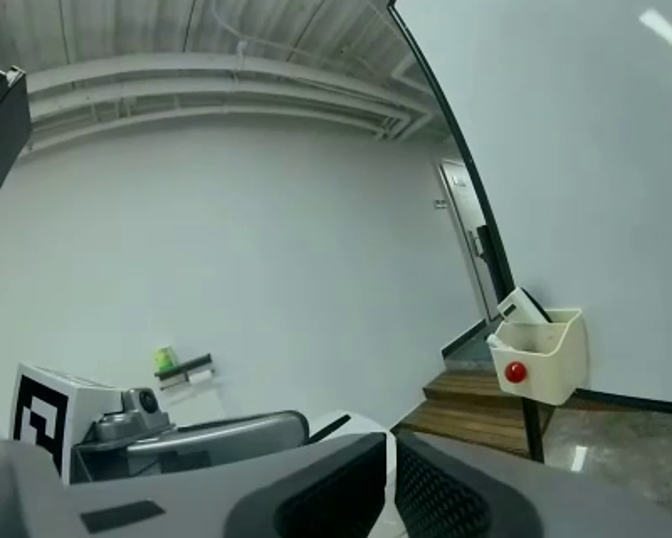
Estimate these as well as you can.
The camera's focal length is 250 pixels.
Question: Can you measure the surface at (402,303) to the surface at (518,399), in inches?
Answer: roughly 42.8in

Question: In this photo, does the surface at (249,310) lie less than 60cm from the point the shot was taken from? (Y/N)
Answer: N

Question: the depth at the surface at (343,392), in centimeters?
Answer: I'd estimate 149.1cm.

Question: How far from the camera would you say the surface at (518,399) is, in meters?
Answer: The camera is 1.108m from the surface at (518,399).

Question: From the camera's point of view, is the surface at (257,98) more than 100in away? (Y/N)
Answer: N

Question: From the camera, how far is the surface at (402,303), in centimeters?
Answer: It's about 191.8cm away.

